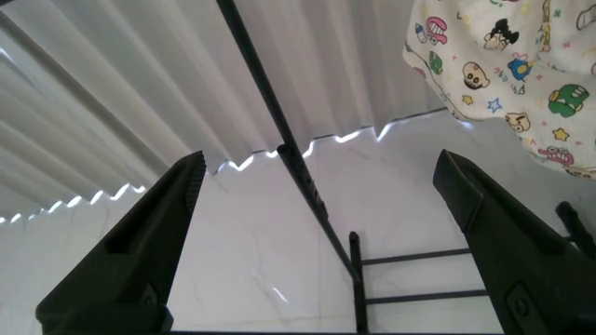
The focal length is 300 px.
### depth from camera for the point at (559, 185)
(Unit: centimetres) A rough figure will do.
105

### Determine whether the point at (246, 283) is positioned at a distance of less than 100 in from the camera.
yes

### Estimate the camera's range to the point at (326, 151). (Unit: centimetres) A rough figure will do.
144

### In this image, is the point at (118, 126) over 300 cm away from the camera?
no

